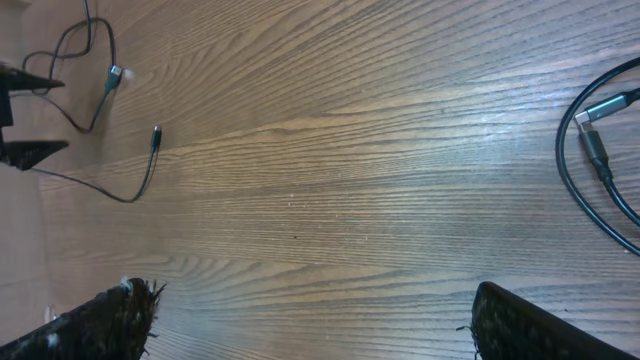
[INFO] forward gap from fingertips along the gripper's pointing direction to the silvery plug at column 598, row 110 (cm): 15.3
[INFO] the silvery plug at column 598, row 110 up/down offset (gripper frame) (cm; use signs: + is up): +2.1
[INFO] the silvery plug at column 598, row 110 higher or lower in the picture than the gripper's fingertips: higher
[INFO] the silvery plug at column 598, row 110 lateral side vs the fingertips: right
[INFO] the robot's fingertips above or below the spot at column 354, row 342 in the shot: above
